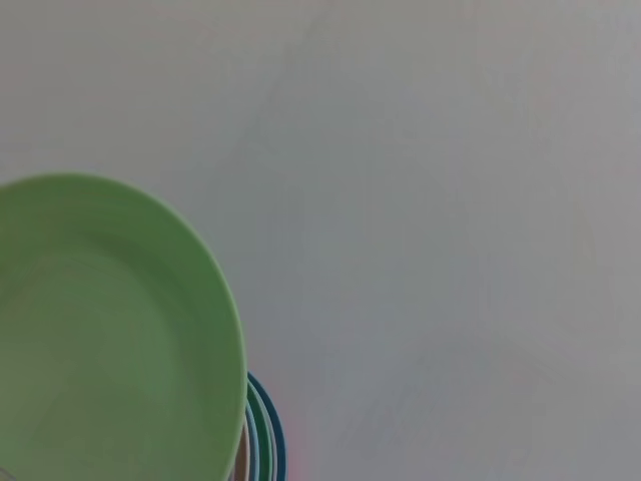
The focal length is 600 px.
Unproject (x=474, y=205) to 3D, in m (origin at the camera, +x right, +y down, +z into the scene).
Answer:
(0.131, -0.032, 0.543)

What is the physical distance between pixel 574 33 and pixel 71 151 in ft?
1.641

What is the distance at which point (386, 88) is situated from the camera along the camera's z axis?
59.2 cm

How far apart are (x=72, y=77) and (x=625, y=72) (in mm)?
540

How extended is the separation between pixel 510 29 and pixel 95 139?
42.1 centimetres

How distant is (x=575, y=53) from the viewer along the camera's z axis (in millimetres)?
580

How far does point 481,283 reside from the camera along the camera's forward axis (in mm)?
520

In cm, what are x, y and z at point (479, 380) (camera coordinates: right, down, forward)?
(12.4, 11.3, 49.8)

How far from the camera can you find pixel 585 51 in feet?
1.901

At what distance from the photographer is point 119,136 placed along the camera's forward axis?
23.72 inches

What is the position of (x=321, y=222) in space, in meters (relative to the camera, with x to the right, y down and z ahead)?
(-0.006, -0.017, 0.555)

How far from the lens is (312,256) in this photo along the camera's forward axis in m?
0.545

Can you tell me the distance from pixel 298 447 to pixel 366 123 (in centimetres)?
30.0

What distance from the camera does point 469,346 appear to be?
0.506 metres

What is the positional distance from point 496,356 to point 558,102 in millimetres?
243

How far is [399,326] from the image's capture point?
51.9cm

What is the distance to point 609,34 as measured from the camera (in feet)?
1.909

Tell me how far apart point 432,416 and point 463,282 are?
0.377 feet
